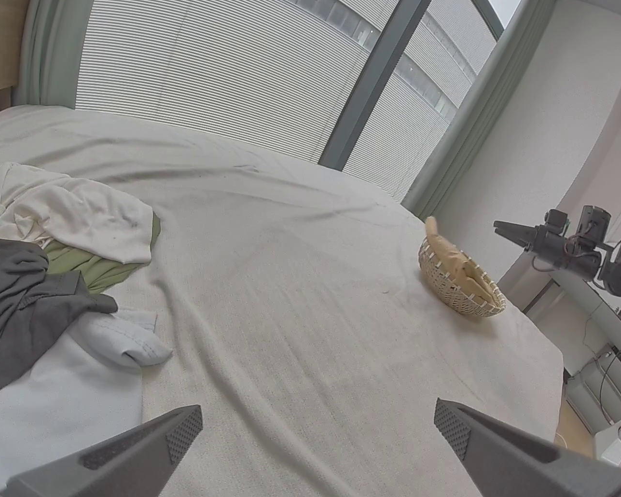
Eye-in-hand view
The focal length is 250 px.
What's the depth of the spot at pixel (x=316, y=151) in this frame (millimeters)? 1451
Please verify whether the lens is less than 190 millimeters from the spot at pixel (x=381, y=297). No
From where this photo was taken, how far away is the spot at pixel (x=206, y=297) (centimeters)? 27.5
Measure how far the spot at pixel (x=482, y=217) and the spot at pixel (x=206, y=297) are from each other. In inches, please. 80.0
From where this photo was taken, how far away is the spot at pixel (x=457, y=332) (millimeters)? 447
